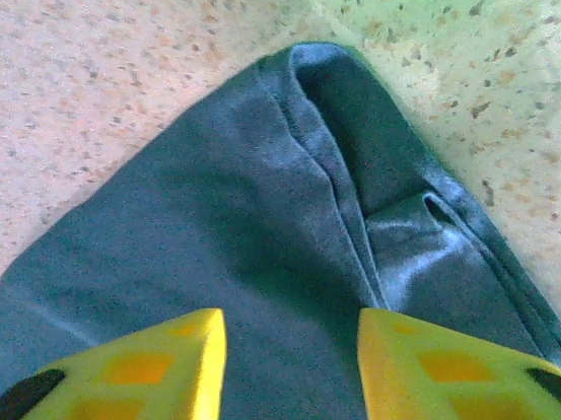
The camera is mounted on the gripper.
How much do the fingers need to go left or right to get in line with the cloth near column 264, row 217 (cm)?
0.9 cm to the left.
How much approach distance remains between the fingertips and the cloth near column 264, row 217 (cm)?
4.9 cm.
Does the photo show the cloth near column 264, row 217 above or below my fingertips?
Above.
